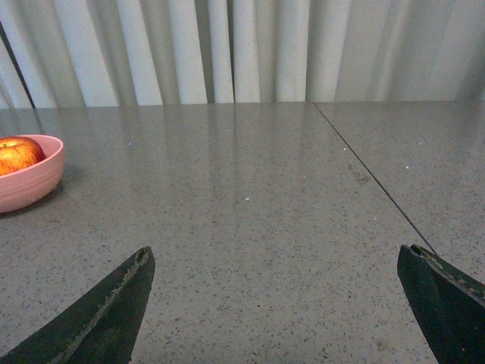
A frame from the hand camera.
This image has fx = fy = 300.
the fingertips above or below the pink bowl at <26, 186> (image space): below
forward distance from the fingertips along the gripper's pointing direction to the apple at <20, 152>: 241 mm
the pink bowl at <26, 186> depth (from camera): 313 mm
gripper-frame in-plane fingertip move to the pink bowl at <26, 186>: left by 236 mm, then down by 88 mm
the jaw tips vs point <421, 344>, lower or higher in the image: higher
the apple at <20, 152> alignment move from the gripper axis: left by 265 mm, then down by 69 mm
